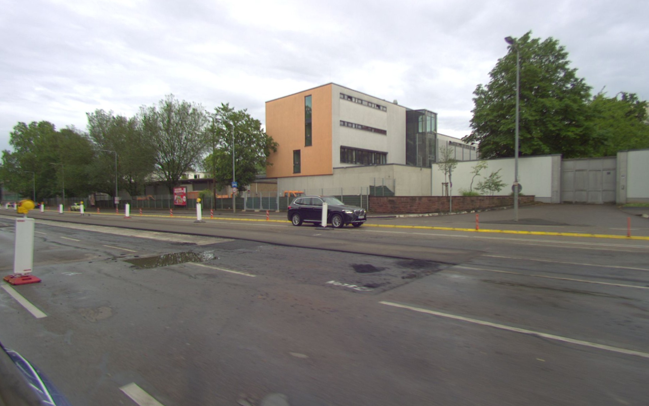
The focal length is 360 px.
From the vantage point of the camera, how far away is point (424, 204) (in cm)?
2906

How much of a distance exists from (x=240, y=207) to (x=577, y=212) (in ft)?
110

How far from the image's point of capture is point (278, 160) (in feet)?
154

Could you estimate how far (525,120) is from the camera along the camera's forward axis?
111 ft

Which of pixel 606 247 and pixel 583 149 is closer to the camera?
pixel 606 247

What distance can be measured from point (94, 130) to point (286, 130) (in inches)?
1855

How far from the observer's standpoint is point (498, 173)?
3608 cm

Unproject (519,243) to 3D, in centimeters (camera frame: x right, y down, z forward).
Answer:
(605, 121, 1116)

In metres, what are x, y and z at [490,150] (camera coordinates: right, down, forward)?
(17.51, -5.34, 37.88)

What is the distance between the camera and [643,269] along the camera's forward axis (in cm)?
733

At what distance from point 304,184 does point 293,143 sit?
5417 mm

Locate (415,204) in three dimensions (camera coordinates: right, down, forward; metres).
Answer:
(7.45, 0.12, 29.31)

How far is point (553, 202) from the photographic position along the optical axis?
108ft

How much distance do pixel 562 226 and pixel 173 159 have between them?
54403 millimetres

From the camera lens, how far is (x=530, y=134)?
37.3 metres

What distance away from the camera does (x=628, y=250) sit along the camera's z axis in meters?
9.37

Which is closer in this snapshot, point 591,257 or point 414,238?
point 591,257

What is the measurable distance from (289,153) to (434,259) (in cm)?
3806

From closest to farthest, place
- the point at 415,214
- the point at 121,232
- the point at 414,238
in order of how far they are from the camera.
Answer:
the point at 414,238 < the point at 121,232 < the point at 415,214

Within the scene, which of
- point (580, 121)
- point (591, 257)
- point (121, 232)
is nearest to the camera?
point (591, 257)

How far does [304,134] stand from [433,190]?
655 inches

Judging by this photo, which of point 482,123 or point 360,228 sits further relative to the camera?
point 482,123

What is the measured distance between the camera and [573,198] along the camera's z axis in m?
32.4
